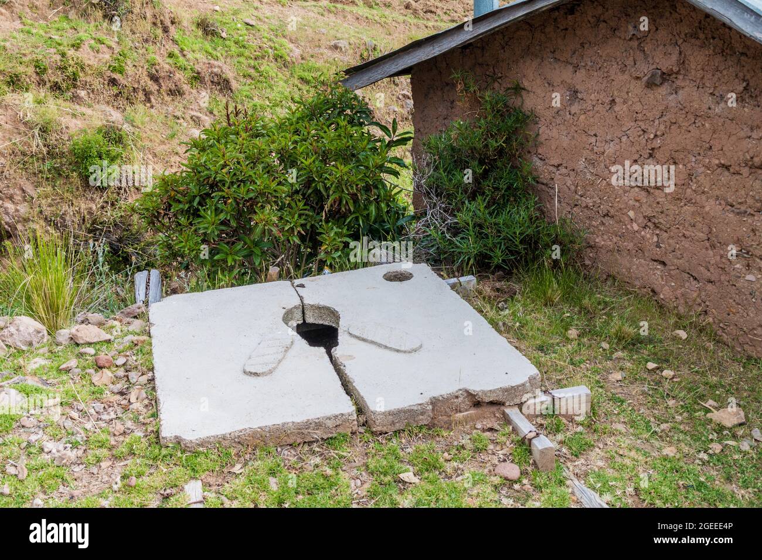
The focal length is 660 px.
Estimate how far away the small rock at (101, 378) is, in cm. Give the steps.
Opposite edges: (91, 377), (113, 377)
Real size ≈ 12.7 cm
Size in the image = 113 − 91 = 22 px
Distance from the camera = focal length × real size / size in the image = 660 × 12.7 / 22 = 381.0 cm
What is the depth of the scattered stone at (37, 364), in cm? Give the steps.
Opposite edges: (26, 368), (49, 360)
Real size ≈ 14.9 cm
Size in the image = √((49 − 26)² + (368 − 360)²) = 24 px
Distance from the camera = focal length × real size / size in the image = 660 × 14.9 / 24 = 409.8 cm
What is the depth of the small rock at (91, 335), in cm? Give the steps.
Opposite edges: (70, 335), (111, 335)
Real size ≈ 25.7 cm
Size in the image = 111 − 70 = 41 px
Distance from the camera = focal length × real size / size in the image = 660 × 25.7 / 41 = 413.7 cm
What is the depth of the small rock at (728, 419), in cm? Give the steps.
Opposite edges: (712, 421), (744, 412)
Real size ≈ 17.1 cm
Size in the image = √((744 − 712)² + (421 − 412)²) = 33 px
Distance from the camera = focal length × real size / size in the image = 660 × 17.1 / 33 = 342.0 cm
